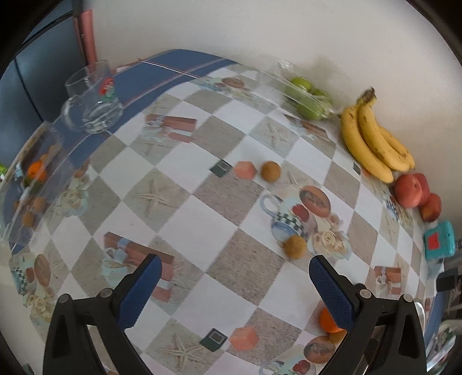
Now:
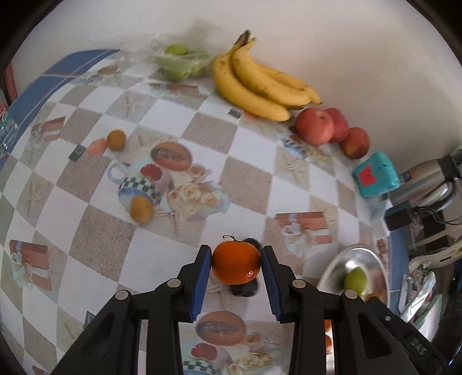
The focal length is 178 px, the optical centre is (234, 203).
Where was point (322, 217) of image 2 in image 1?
[399, 273]
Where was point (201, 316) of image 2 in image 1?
[312, 338]
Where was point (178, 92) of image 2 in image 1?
[313, 133]
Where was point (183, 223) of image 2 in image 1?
hidden
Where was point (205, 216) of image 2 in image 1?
[336, 260]
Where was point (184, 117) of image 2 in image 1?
[324, 164]
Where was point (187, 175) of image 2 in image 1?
[327, 222]
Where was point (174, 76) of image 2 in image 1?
[307, 114]
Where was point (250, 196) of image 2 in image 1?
[363, 248]
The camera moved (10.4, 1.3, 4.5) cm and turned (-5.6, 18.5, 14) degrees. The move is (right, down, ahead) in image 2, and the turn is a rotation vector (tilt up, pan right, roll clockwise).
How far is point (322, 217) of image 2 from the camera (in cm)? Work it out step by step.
In image 1: (399, 273)
Lens distortion: too large to triangulate
Depth by eye: about 24.0 cm
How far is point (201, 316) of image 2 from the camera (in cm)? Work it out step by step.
In image 1: (312, 338)
Lens distortion: too large to triangulate
Depth by eye: about 14.5 cm
